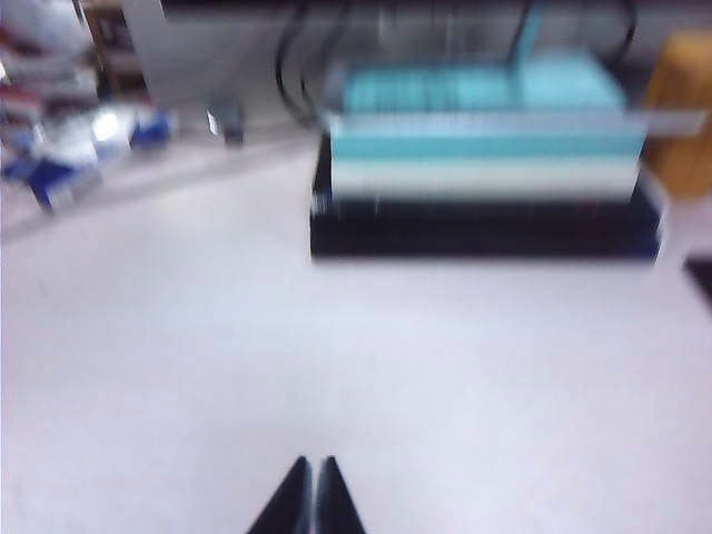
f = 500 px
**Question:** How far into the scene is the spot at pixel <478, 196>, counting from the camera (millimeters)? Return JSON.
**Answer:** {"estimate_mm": 429}

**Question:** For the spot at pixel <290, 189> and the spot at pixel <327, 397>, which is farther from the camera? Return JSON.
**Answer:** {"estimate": "spot at pixel <290, 189>"}

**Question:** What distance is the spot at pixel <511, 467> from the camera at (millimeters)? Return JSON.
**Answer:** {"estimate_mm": 301}

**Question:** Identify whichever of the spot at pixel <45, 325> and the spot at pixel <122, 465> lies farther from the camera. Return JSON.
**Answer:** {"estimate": "spot at pixel <45, 325>"}

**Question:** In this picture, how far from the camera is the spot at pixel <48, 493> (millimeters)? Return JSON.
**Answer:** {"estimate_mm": 295}

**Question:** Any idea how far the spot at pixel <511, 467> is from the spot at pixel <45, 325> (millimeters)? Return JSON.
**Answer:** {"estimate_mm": 357}

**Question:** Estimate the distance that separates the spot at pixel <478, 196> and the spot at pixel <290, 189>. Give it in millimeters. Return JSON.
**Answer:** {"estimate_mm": 207}

